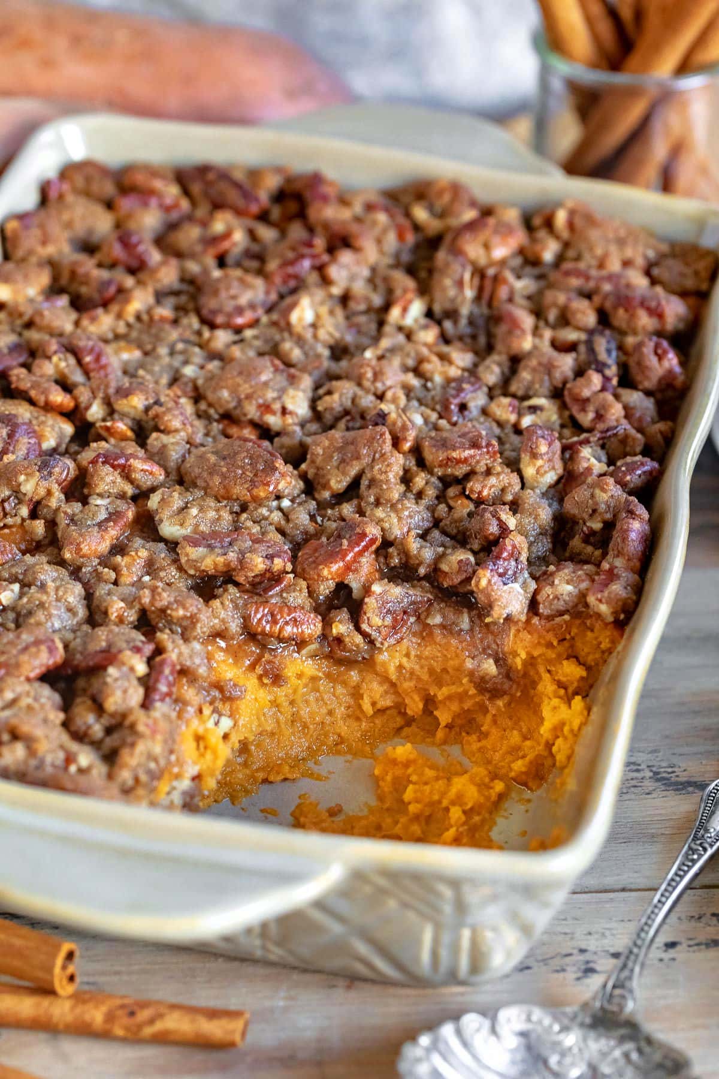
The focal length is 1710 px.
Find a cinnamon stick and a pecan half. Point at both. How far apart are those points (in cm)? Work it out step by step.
Cinnamon stick: at (658, 140), depth ~ 60.2 cm
Pecan half: at (504, 581), depth ~ 44.1 cm
Difference across the image ~ 16.5 cm
Depth difference = 60.2 - 44.1 = 16.1 cm
Total distance = sqrt(difference across the image**2 + depth difference**2) = sqrt(16.5**2 + 16.1**2) = 23.1 cm
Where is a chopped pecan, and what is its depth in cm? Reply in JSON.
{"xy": [235, 555], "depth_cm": 44.2}
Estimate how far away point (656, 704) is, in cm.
48.3
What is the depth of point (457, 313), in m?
0.523
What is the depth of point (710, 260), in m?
0.535
